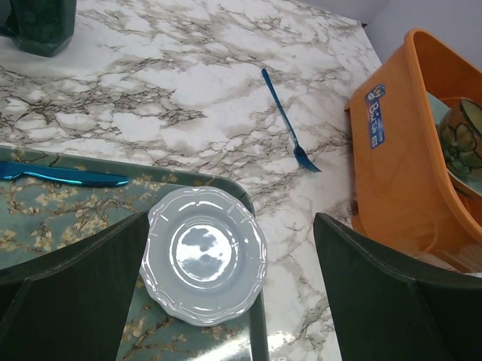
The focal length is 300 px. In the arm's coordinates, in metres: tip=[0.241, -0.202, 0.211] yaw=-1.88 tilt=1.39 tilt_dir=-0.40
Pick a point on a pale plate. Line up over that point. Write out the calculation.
Pale plate: at (205, 265)
Spot straight below the gripper: (154, 277)
Gap right in the picture ≈ 0.054 m
Gap up in the picture ≈ 0.021 m
Picture right, in the arm's axes = (cos(yaw), sin(yaw)) = (cos(-1.88), sin(-1.88)) = (-0.304, -0.953)
Picture up, in the arm's axes = (-sin(yaw), cos(yaw)) = (0.953, -0.304)
Move = gap right × picture right + gap up × picture up = 0.054 × (-0.304, -0.953) + 0.021 × (0.953, -0.304) = (0.004, -0.058) m
Goal = tip + move = (0.241, -0.202) + (0.004, -0.058) = (0.245, -0.260) m
Distance to move = √(0.004² + (-0.058)²) = 0.058 m
Lined up already (within 0.02 m)? 0.058 ≥ 0.02, so no
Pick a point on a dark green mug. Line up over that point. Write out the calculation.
Dark green mug: at (39, 25)
Spot straight below the gripper: (154, 277)
Gap right in the picture ≈ -0.159 m
Gap up in the picture ≈ 0.231 m
Picture right, in the arm's axes = (cos(yaw), sin(yaw)) = (cos(-1.88), sin(-1.88)) = (-0.304, -0.953)
Picture up, in the arm's axes = (-sin(yaw), cos(yaw)) = (0.953, -0.304)
Move = gap right × picture right + gap up × picture up = -0.159 × (-0.304, -0.953) + 0.231 × (0.953, -0.304) = (0.268, 0.081) m
Goal = tip + move = (0.241, -0.202) + (0.268, 0.081) = (0.509, -0.121) m
Distance to move = √(0.268² + 0.081²) = 0.280 m
Lined up already (within 0.02 m)? 0.280 ≥ 0.02, so no
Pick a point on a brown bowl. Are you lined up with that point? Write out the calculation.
Brown bowl: at (461, 127)
Spot straight below the gripper: (154, 277)
Gap right in the picture ≈ 0.345 m
Gap up in the picture ≈ 0.201 m
Picture right, in the arm's axes = (cos(yaw), sin(yaw)) = (cos(-1.88), sin(-1.88)) = (-0.304, -0.953)
Picture up, in the arm's axes = (-sin(yaw), cos(yaw)) = (0.953, -0.304)
Move = gap right × picture right + gap up × picture up = 0.345 × (-0.304, -0.953) + 0.201 × (0.953, -0.304) = (0.087, -0.390) m
Goal = tip + move = (0.241, -0.202) + (0.087, -0.390) = (0.328, -0.592) m
Distance to move = √(0.087² + (-0.390)²) = 0.400 m
Lined up (within 0.02 m)? 0.400 ≥ 0.02, so no
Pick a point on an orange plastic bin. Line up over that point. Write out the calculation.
Orange plastic bin: at (412, 210)
Spot straight below the gripper: (154, 277)
Gap right in the picture ≈ 0.292 m
Gap up in the picture ≈ 0.093 m
Picture right, in the arm's axes = (cos(yaw), sin(yaw)) = (cos(-1.88), sin(-1.88)) = (-0.304, -0.953)
Picture up, in the arm's axes = (-sin(yaw), cos(yaw)) = (0.953, -0.304)
Move = gap right × picture right + gap up × picture up = 0.292 × (-0.304, -0.953) + 0.093 × (0.953, -0.304) = (0.000, -0.307) m
Goal = tip + move = (0.241, -0.202) + (0.000, -0.307) = (0.241, -0.509) m
Distance to move = √(0.000² + (-0.307)²) = 0.307 m
Lined up already (within 0.02 m)? 0.307 ≥ 0.02, so no
